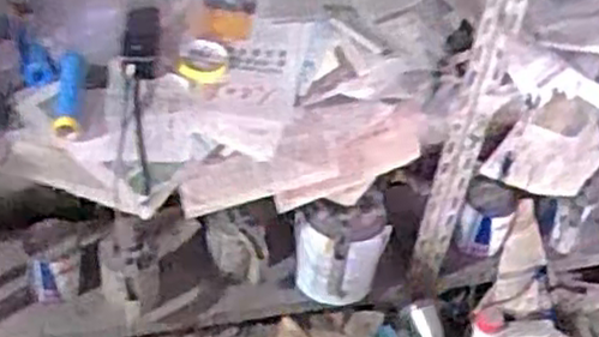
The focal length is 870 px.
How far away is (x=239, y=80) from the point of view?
1.412 m

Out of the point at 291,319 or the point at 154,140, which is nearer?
the point at 154,140

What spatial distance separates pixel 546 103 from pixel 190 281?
777 mm

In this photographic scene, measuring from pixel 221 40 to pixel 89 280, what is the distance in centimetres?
52.3

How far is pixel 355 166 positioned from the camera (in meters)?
1.486

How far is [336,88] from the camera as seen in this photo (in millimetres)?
1414

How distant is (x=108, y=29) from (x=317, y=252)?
1.957 feet

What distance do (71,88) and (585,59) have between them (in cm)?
91.0

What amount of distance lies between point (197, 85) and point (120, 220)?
467mm

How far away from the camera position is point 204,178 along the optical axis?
139.6cm

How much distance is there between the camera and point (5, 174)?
1317mm

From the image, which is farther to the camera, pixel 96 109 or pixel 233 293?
pixel 233 293

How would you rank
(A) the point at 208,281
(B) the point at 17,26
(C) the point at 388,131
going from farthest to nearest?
(A) the point at 208,281 → (C) the point at 388,131 → (B) the point at 17,26

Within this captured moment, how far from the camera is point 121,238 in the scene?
1770 millimetres

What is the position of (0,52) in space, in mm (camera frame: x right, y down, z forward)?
(-440, -172, 1256)

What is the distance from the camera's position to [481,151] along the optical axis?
5.425 feet

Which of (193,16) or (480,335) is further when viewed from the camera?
(480,335)

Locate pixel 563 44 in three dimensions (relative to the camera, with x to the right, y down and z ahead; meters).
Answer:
(0.472, -0.221, 1.599)

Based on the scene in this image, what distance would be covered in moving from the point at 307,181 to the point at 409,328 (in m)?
0.511

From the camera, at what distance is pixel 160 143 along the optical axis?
1375 millimetres

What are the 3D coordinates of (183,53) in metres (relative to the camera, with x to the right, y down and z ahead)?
(-0.193, -0.191, 1.430)

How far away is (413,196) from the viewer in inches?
82.49

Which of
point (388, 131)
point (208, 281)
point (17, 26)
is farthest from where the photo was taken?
point (208, 281)
